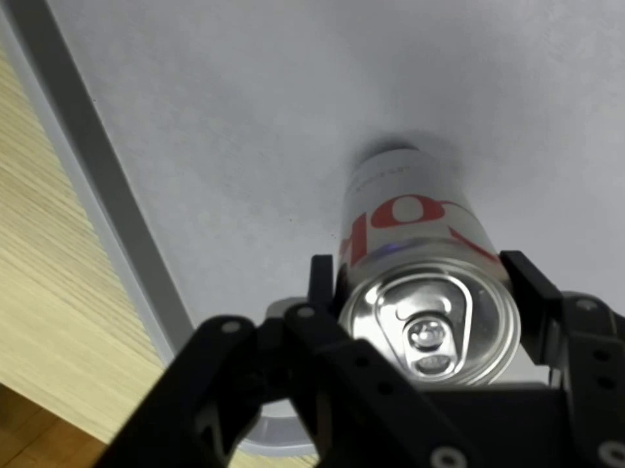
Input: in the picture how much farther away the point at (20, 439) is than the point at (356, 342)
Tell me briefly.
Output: Something like 1.418m.
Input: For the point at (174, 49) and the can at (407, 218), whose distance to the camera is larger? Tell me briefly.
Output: Farther: the point at (174, 49)
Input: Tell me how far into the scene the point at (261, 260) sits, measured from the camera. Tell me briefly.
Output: The depth is 0.271m.
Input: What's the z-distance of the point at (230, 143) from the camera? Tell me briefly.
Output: That's 0.241m.
